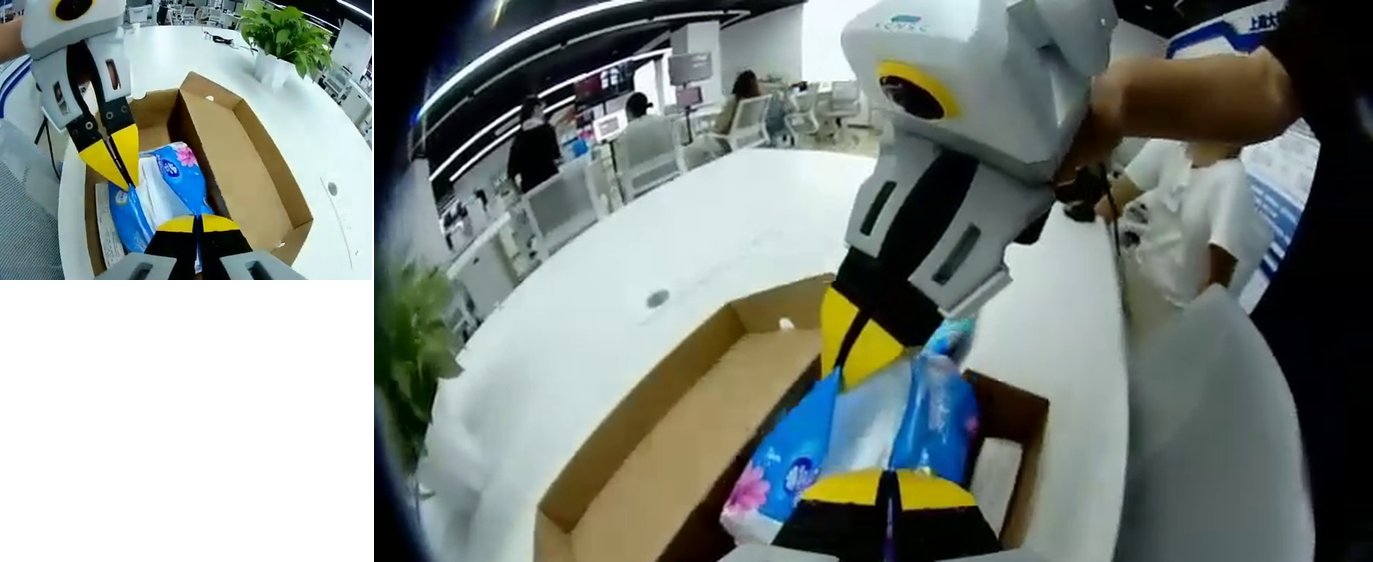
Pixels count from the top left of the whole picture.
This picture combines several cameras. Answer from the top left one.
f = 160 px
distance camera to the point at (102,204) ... 164 mm.
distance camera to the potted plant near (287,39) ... 309 mm.
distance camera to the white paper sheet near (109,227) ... 148 mm.
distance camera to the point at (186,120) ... 254 mm.
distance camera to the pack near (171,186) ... 133 mm.
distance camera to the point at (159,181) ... 136 mm.
